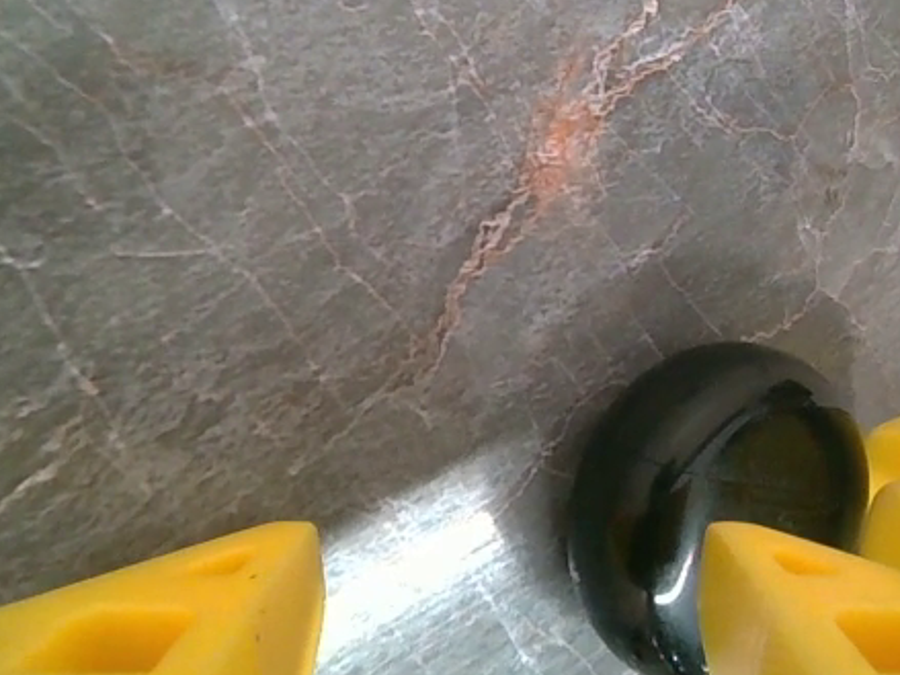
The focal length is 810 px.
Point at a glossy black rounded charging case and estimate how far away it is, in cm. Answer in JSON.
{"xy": [728, 433], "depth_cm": 10.5}
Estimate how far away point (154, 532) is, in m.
0.09
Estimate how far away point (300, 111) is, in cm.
8.9
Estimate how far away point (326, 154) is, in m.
0.09
